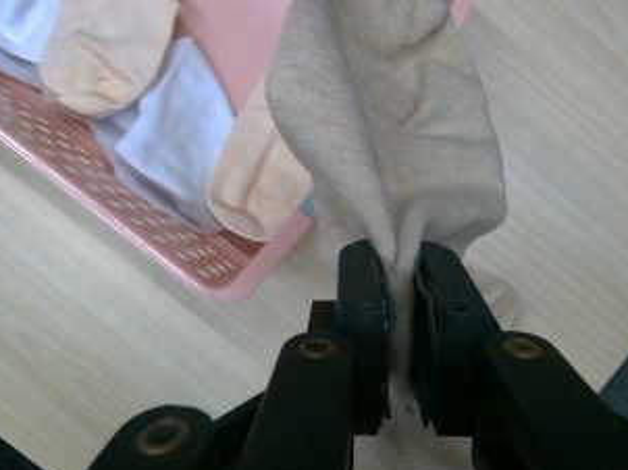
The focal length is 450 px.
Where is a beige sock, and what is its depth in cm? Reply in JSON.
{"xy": [109, 40], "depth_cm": 28.2}
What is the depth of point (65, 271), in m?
0.31
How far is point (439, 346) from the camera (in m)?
0.07
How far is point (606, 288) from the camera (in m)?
0.32
